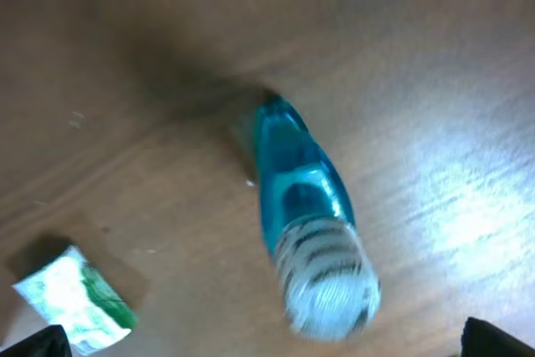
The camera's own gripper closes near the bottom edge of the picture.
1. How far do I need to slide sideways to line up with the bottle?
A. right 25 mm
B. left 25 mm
A
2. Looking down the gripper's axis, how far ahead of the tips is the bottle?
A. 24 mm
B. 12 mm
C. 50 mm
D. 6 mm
A
